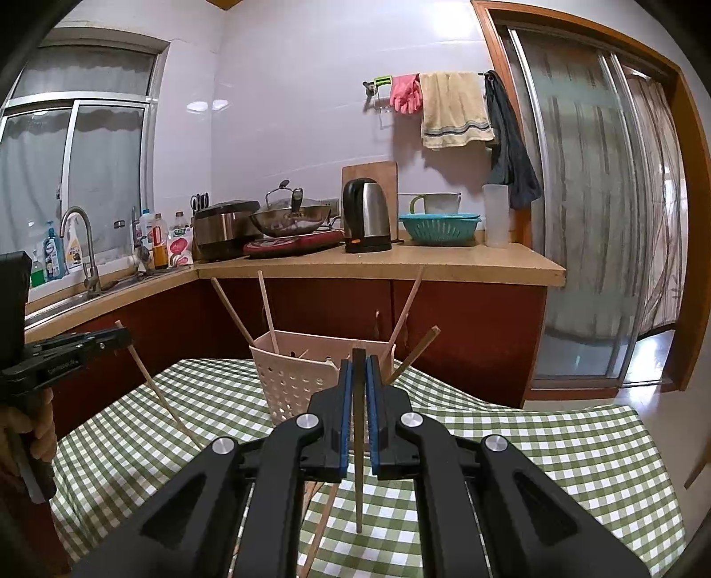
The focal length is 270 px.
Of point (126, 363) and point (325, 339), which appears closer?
point (325, 339)

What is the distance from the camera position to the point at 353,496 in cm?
25.7

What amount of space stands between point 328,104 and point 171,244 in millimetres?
1008

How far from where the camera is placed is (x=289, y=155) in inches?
48.43

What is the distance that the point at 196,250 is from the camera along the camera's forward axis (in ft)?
3.570

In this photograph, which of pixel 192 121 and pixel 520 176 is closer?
pixel 520 176

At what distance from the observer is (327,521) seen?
0.223m

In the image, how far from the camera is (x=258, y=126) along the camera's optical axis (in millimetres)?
1242

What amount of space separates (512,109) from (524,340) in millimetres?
880

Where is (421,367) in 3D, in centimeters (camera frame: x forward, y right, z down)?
(67.9, 16.6, 17.3)

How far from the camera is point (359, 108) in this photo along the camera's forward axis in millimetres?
1040

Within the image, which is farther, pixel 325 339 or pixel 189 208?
pixel 189 208

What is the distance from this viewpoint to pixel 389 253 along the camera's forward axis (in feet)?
2.515

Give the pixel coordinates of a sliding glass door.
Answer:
(591, 222)

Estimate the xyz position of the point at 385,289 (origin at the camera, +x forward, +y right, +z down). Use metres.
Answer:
(0.652, 0.070, -0.026)

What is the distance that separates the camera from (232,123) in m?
1.298

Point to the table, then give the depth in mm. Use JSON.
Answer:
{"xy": [555, 444], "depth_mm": 268}

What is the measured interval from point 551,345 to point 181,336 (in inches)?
70.79

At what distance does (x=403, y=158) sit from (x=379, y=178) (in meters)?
0.141
